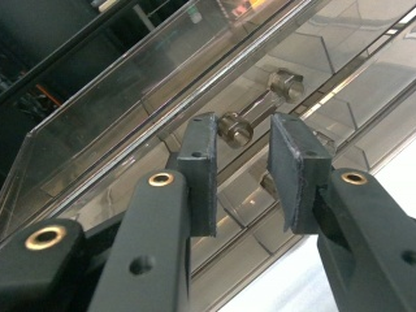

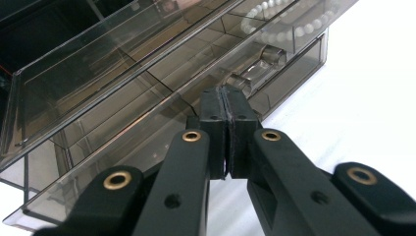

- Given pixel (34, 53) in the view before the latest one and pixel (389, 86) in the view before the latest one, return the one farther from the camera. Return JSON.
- {"estimate": "pixel (34, 53) in the view before the latest one"}
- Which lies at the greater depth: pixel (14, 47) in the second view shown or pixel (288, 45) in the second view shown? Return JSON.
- {"estimate": "pixel (14, 47) in the second view shown"}
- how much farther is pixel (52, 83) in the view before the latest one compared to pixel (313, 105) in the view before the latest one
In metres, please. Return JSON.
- {"estimate_m": 1.501}
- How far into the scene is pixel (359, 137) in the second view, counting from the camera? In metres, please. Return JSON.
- {"estimate_m": 0.157}
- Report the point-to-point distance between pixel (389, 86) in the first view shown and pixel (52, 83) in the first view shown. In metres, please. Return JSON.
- {"estimate_m": 1.799}
